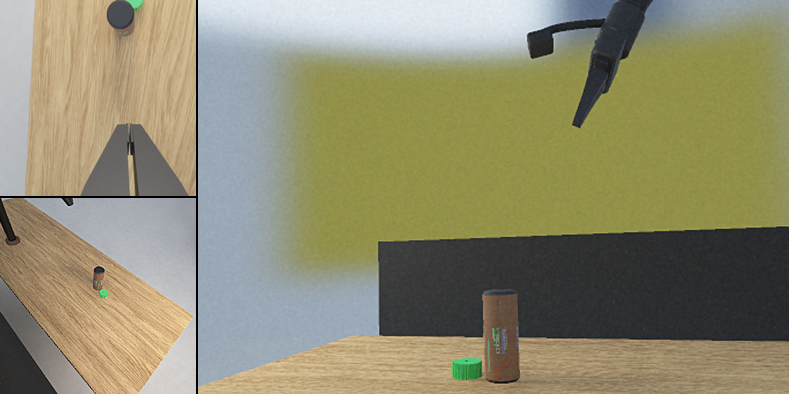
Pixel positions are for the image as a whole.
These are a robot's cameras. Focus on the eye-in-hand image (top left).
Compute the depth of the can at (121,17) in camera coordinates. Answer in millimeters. 366 mm
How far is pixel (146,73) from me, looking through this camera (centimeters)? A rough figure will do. 51 cm
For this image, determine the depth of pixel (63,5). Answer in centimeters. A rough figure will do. 52 cm
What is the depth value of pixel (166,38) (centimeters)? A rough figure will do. 48 cm
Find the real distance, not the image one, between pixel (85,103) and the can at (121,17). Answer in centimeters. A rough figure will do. 26 cm
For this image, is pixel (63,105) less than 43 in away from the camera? yes
